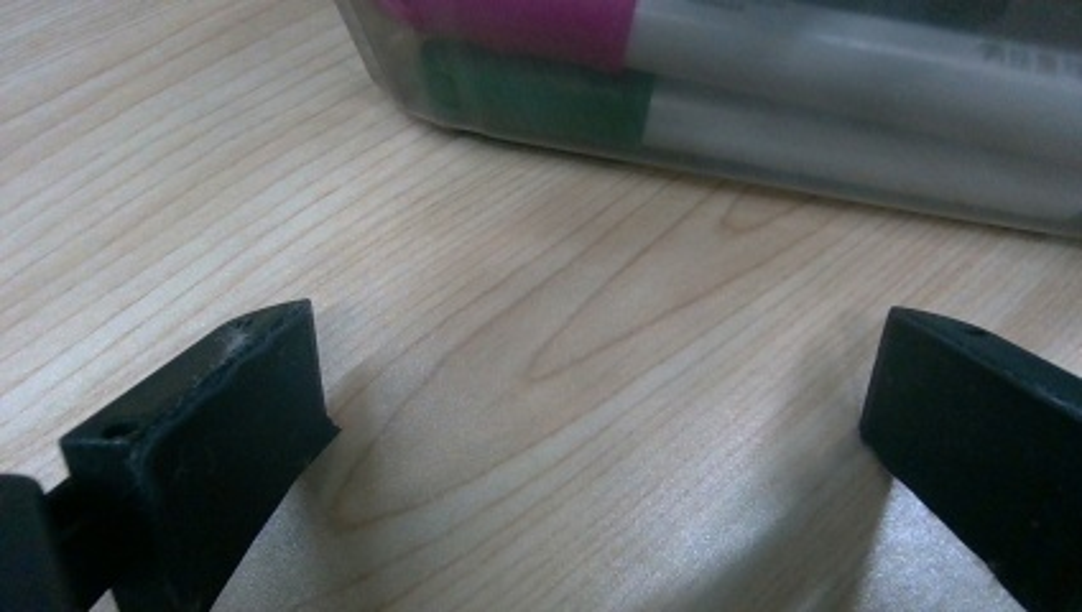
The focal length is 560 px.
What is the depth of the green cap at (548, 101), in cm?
10.6
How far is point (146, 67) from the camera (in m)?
0.13
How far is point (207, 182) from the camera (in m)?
0.12
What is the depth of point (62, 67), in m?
0.13
